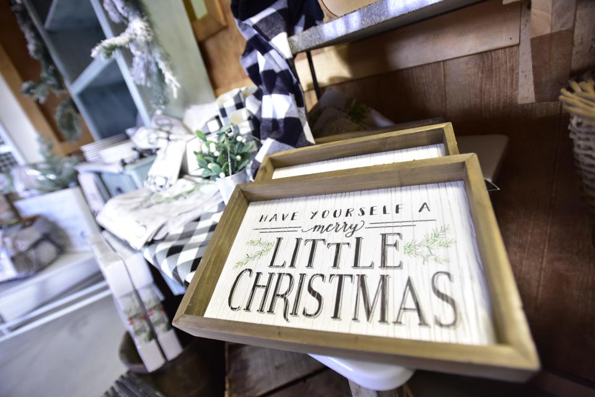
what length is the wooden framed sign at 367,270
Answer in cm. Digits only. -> 34.8
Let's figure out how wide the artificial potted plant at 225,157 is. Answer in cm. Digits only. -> 11.5
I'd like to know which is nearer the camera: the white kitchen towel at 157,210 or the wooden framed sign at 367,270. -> wooden framed sign
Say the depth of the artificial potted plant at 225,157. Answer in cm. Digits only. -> 67.8
